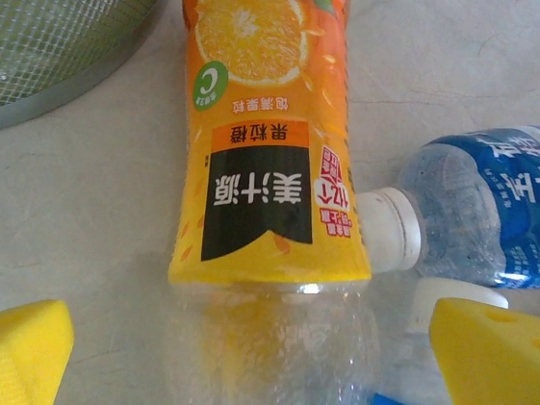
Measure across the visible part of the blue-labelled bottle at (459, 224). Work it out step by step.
True size: about 5.2 cm
Endpoints: (459, 135), (459, 279)
Size in the image = 279 - 135 = 144 px
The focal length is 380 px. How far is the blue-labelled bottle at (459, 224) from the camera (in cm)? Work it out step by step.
Distance = focal length * true size / size in the image = 380 * 5.2 / 144 = 13.7 cm
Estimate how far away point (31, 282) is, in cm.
13.3
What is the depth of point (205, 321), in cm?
9.8
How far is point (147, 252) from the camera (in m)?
0.14
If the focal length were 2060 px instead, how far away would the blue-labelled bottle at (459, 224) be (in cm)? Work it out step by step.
Distance = focal length * true size / size in the image = 2060 * 5.2 / 144 = 74.4 cm
